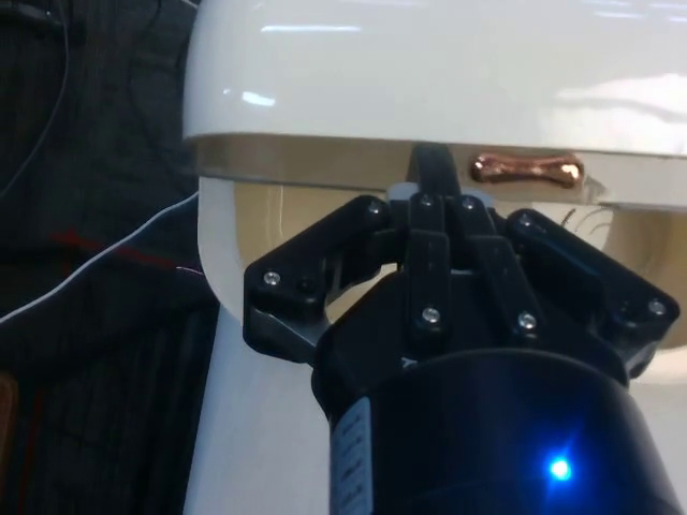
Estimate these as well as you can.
depth of point [49, 343]
Report lengths in meters.
The z-distance from the camera to point [49, 343] is 1.46 m.
Give me the range from the camera to point [3, 29]. Report lengths in meters.
The camera is separated from point [3, 29] by 1.36 m.
What distance is point [140, 277] from the camera at (meters)?
Looking through the camera, point [140, 277] is about 1.41 m away.
Please tell me whether point [23, 330] or point [369, 374] is farther from the camera.
Of the pair point [23, 330] and point [369, 374], the one farther out is point [23, 330].
Estimate the camera's range to point [309, 84]. Report lengths in meters.
The distance from the camera to point [309, 84] is 0.26 m.
depth from camera for point [187, 394]
Report lengths in meters.
Point [187, 394] appears at a camera distance of 1.39 m.
Compute the norm of the vector from point [309, 84] to point [23, 330]. Report lengths in meters.
The actual distance between point [309, 84] and point [23, 330] is close to 1.41 m.
